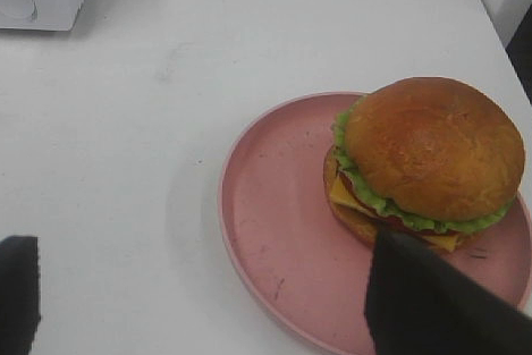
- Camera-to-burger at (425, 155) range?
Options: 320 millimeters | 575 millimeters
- 320 millimeters
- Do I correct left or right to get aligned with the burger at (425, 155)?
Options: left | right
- right
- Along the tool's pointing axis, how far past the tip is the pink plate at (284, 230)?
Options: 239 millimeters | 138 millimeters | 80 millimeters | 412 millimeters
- 239 millimeters
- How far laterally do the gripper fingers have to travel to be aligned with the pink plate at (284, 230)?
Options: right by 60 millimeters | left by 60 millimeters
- right by 60 millimeters
